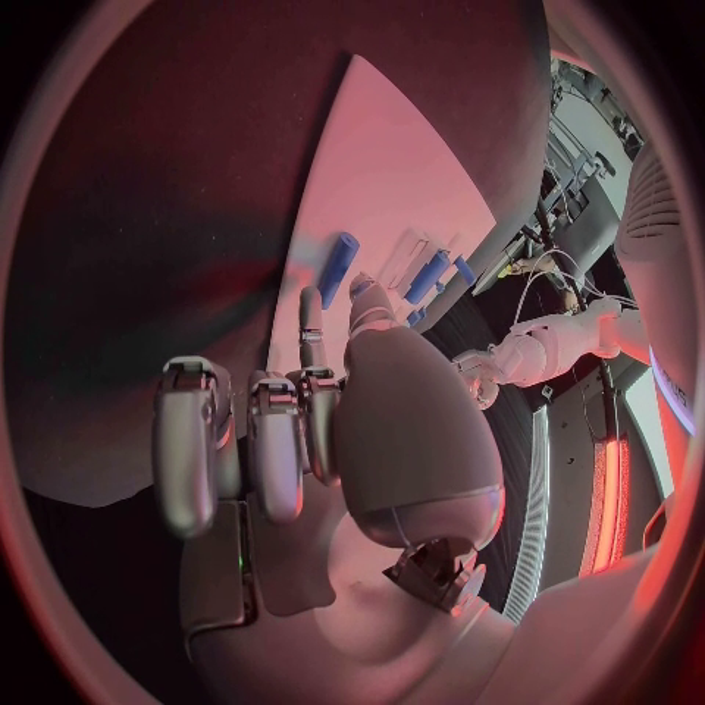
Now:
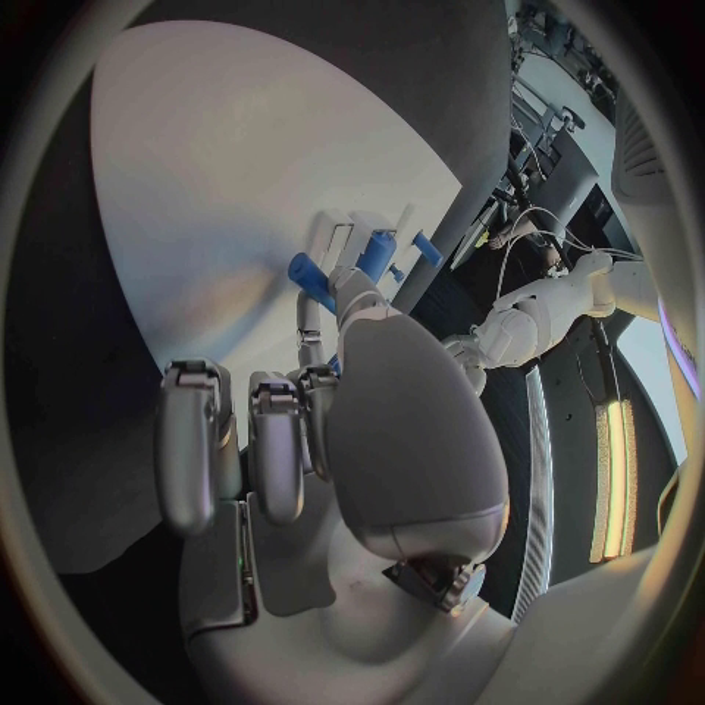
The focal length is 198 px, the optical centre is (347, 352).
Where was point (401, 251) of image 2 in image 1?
[447, 269]
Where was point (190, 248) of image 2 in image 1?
[340, 225]
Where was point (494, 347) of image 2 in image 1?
[507, 364]
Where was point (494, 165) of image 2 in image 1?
[525, 203]
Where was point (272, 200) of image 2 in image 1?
[390, 212]
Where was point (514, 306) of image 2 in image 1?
[528, 333]
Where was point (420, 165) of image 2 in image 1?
[471, 206]
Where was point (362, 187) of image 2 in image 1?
[434, 216]
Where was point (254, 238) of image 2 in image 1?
[372, 233]
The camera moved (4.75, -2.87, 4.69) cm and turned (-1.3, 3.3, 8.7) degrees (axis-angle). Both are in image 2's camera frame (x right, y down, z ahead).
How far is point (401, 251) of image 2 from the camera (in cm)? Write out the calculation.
Same point in image 1: (447, 269)
Lens distortion: too large to triangulate
Depth by eye: about 22.9 cm
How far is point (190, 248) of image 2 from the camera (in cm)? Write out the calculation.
Same point in image 1: (340, 225)
Lens distortion: too large to triangulate
Depth by eye: about 6.6 cm
